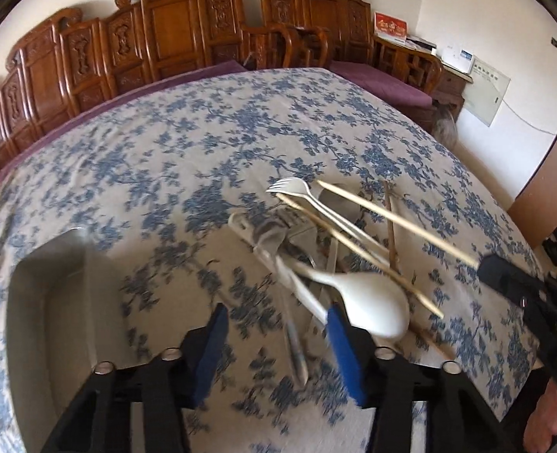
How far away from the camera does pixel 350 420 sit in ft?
0.393

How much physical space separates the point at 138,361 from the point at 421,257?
269 mm

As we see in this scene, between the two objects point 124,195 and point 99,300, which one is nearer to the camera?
point 99,300

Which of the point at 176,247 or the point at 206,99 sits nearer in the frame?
the point at 176,247

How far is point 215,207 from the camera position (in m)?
0.234

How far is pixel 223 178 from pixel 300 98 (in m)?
0.275

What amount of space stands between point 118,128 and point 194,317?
1.344ft

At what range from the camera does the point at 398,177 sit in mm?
281

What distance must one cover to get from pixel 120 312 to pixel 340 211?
0.223m

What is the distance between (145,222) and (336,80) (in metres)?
0.565

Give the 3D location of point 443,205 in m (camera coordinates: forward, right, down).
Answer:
(0.256, 0.213, -0.033)

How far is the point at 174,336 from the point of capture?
15.4 centimetres

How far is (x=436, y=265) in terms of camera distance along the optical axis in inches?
7.90

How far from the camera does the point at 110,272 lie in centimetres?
16.4

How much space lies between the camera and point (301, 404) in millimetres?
129

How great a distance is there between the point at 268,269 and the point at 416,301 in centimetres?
13.4

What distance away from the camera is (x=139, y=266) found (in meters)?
0.190

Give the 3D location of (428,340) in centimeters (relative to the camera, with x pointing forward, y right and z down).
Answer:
(15.4, 12.6, 9.2)

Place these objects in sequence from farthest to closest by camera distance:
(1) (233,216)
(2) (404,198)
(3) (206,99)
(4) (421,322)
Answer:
(3) (206,99), (2) (404,198), (1) (233,216), (4) (421,322)

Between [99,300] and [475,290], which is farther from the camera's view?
[475,290]

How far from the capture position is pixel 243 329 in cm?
16.2

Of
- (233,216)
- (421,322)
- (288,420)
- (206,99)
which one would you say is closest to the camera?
(288,420)

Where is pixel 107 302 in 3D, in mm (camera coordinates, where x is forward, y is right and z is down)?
(137, -128, 53)
